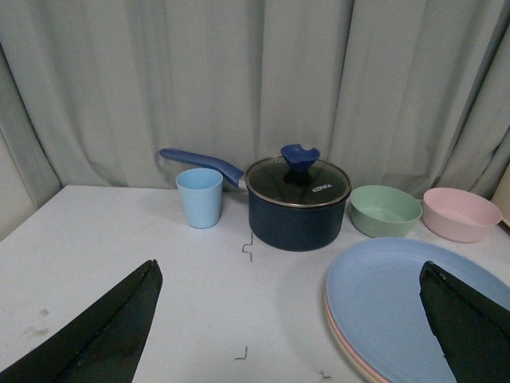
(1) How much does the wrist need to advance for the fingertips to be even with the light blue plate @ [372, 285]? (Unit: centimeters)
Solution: 23.3 centimeters in the pointing direction.
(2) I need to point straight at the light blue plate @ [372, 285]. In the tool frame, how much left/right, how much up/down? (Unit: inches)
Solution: Go 5.9 inches right and 9.8 inches down.
